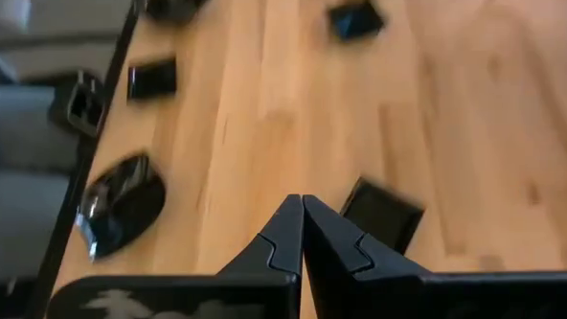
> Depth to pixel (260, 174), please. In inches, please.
about 12.5in
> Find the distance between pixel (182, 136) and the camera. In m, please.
about 0.348m
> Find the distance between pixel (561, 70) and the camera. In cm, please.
about 32.7cm
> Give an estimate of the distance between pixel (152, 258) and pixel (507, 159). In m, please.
about 0.347m
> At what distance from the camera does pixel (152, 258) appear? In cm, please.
about 29.4cm
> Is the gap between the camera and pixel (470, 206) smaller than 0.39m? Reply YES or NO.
YES
